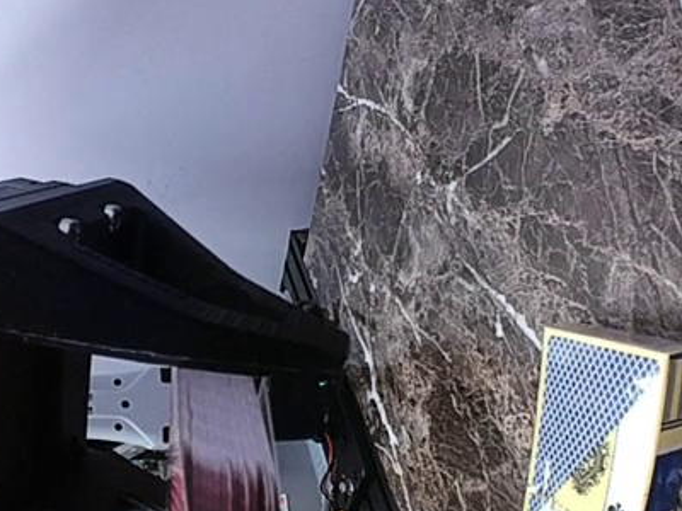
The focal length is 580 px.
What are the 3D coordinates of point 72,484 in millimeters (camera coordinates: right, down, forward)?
(-80, 70, 154)

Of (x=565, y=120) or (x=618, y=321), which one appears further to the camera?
(x=565, y=120)

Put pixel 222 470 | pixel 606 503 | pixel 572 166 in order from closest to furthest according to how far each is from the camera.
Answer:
pixel 222 470
pixel 606 503
pixel 572 166

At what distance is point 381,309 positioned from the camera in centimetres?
42.5

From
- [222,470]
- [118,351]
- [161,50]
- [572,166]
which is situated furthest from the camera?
[161,50]

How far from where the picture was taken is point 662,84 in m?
0.18

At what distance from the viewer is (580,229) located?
0.756 ft

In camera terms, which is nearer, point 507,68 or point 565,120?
point 565,120

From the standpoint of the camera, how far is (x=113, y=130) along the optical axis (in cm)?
53.2

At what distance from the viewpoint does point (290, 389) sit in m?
0.49

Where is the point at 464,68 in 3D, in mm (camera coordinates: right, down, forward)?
(71, -105, 315)

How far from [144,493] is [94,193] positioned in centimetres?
9.2

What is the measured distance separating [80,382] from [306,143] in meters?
0.47

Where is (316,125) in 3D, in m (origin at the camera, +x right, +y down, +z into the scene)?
(-0.024, -0.133, 0.585)

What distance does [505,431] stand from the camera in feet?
0.90

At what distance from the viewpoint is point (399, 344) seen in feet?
1.29

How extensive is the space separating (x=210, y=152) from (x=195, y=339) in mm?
495

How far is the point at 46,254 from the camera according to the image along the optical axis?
9.5cm

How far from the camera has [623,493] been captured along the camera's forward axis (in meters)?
0.17

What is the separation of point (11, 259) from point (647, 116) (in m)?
0.21

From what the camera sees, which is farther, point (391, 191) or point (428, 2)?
point (391, 191)

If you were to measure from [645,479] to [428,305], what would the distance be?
201 mm

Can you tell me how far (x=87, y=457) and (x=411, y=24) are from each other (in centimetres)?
32.8
